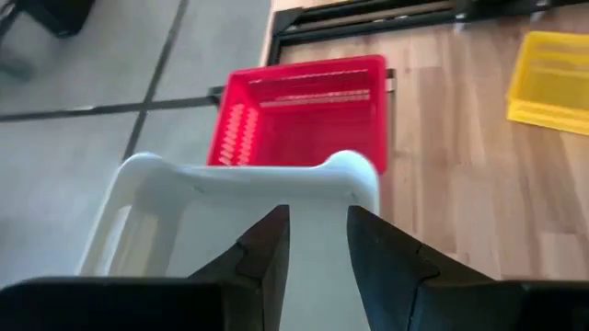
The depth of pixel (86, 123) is 7 feet.
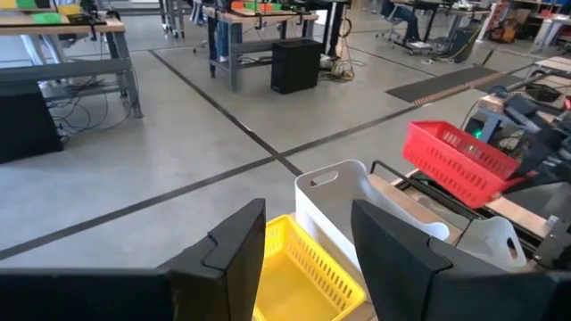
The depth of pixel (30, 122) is 7 feet.
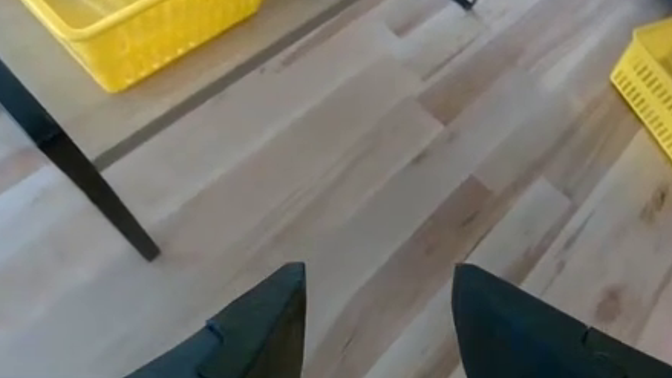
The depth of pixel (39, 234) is 1 foot.
